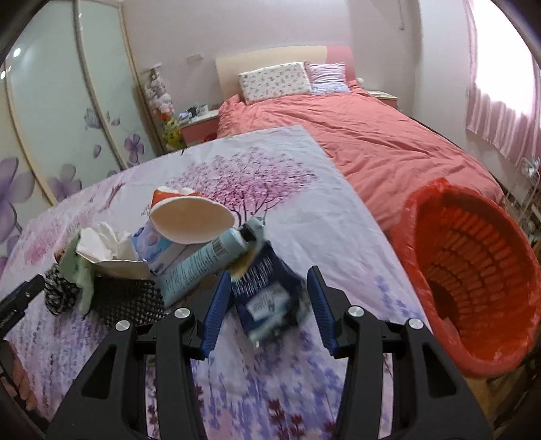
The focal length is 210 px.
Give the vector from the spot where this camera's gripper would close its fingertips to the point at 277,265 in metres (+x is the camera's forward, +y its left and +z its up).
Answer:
(0.010, -0.003, 0.007)

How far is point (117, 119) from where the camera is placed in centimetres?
128.5

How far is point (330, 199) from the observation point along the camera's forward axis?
23.5 cm

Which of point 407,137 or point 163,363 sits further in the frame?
point 407,137

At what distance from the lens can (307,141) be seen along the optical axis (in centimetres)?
36.1

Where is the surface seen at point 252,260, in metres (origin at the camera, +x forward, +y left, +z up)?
(0.152, 0.014, -0.029)

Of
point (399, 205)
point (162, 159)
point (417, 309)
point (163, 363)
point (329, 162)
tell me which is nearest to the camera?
point (163, 363)

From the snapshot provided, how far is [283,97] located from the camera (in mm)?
1713

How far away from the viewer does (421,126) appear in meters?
1.05

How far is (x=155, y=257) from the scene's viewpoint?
0.18 m

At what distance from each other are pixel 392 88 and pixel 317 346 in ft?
10.04

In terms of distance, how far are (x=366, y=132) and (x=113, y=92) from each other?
200.9 cm

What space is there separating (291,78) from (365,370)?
2.17 metres

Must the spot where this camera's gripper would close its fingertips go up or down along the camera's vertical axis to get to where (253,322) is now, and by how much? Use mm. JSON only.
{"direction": "down", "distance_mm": 30}

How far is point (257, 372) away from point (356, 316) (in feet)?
0.31

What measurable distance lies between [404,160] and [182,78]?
2.18m

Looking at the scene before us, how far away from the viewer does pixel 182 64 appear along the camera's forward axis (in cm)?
158.1

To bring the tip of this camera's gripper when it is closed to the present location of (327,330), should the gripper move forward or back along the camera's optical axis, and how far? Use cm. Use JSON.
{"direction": "back", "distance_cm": 5.7}

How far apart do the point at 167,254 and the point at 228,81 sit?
214.2 centimetres

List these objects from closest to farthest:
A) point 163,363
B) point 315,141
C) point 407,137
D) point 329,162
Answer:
point 163,363 < point 329,162 < point 315,141 < point 407,137

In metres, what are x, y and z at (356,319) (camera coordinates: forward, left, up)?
(0.069, -0.033, -0.038)

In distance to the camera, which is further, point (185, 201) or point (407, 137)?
point (407, 137)

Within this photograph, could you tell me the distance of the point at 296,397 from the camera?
10.1 centimetres

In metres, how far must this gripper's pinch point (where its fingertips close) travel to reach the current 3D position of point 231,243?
0.05

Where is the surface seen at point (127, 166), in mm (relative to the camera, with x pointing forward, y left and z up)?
(1443, 1228, 465)

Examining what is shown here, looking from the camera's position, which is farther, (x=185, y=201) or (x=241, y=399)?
(x=185, y=201)

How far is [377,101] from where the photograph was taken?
57.84 inches
